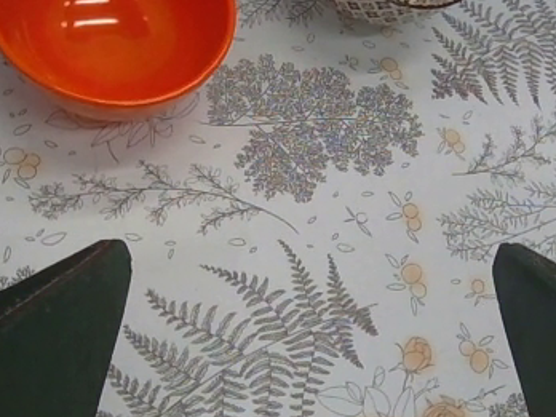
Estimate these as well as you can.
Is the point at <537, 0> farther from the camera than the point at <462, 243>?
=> yes
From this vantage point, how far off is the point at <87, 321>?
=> roughly 12.8 centimetres
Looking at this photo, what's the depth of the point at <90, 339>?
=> roughly 12.9 centimetres
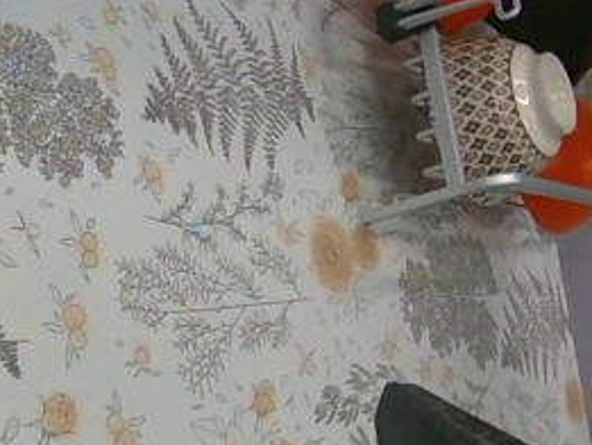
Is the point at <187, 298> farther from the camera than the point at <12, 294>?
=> yes
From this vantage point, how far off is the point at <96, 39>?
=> roughly 42.9 centimetres
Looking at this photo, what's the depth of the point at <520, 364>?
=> roughly 73.9 centimetres
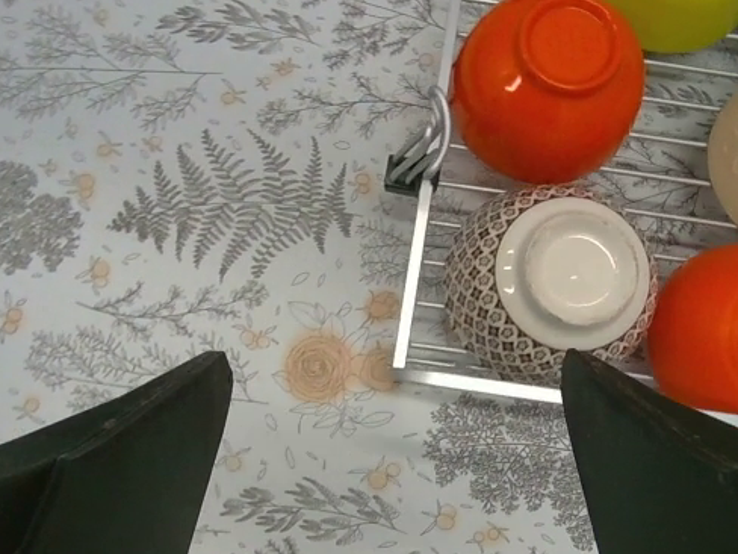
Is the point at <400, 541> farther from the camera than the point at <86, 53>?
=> no
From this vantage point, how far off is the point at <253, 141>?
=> roughly 39.6 centimetres
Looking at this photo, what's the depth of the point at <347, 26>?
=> roughly 40.5 centimetres
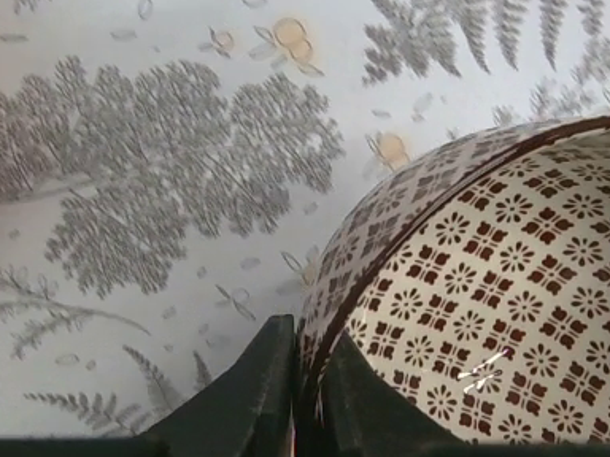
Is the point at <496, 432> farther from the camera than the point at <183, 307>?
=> no
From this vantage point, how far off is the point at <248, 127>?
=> roughly 24.0 centimetres
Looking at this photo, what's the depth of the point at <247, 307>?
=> roughly 25.6 centimetres
